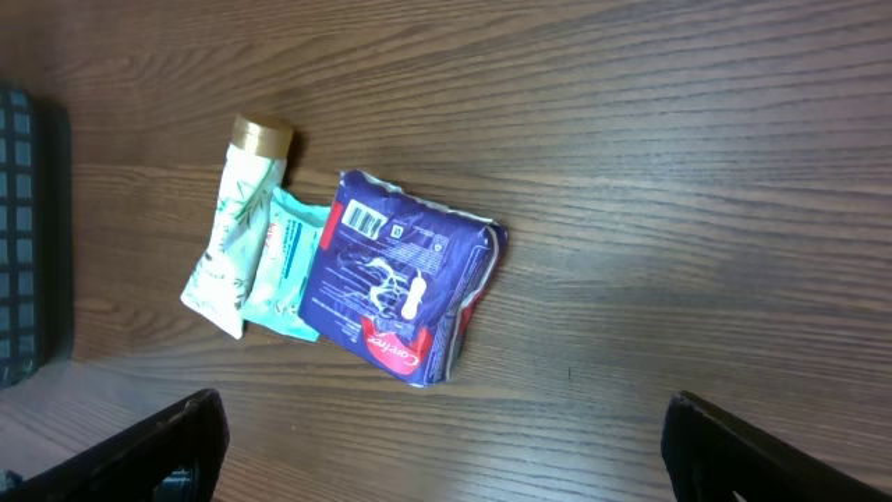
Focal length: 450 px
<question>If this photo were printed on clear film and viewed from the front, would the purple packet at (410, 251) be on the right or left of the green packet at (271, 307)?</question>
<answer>right</answer>
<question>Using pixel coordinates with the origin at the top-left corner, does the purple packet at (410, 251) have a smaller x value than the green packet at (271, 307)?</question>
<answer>no</answer>
